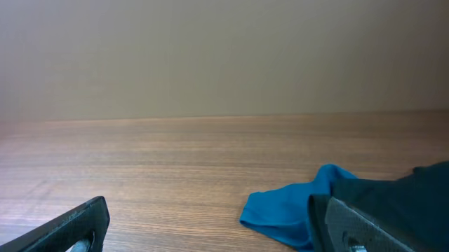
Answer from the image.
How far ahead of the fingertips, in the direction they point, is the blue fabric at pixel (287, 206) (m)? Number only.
0.171

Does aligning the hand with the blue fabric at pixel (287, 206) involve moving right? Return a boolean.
True

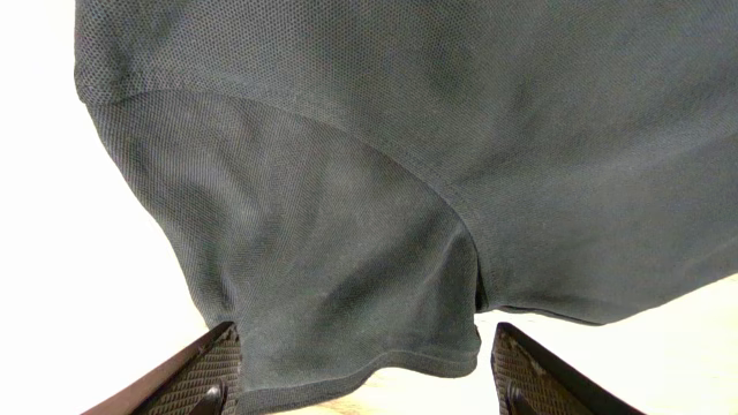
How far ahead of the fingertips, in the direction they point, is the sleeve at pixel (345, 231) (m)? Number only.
0.069

